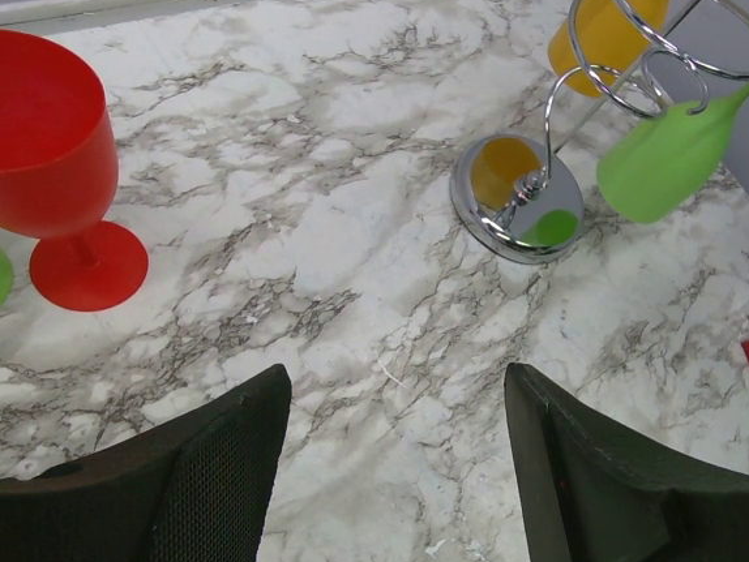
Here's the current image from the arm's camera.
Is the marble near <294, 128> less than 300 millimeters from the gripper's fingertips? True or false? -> False
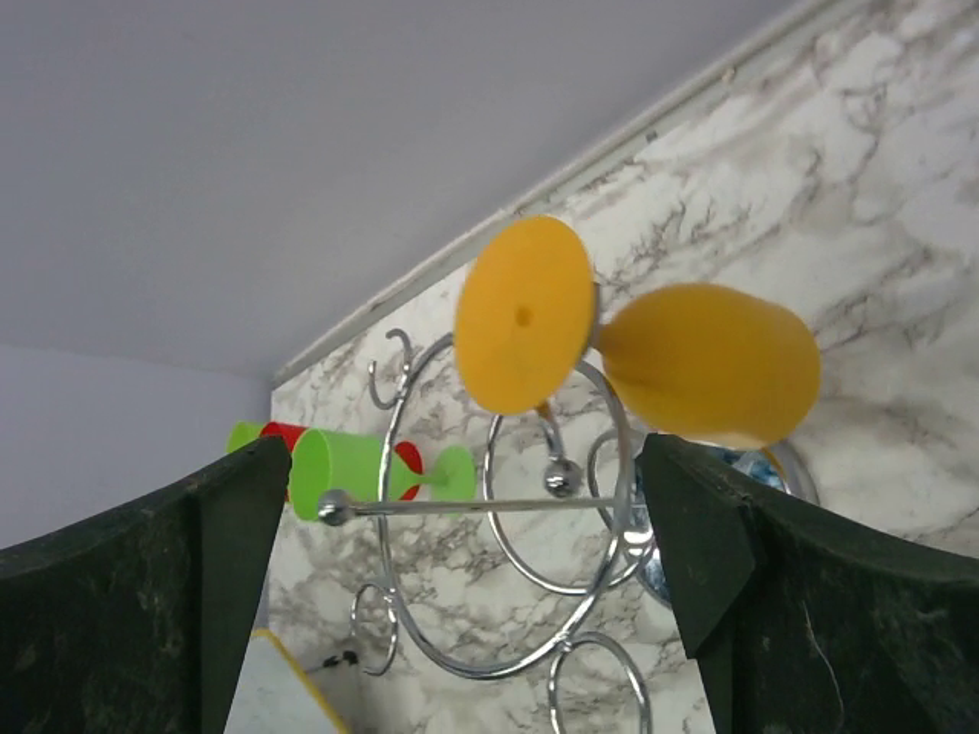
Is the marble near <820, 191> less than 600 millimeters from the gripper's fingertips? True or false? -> True
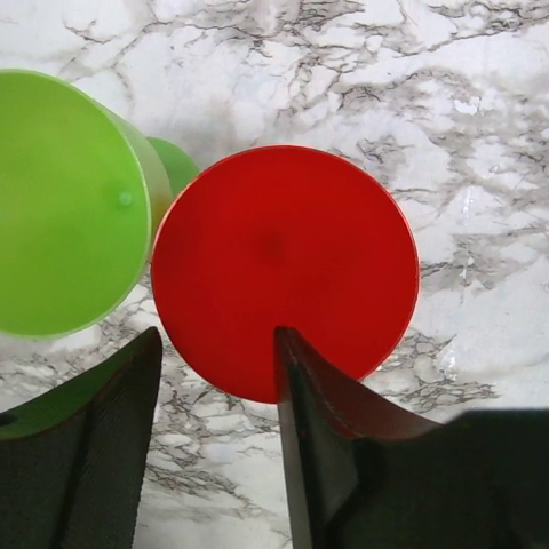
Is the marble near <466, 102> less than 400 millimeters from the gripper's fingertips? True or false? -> True
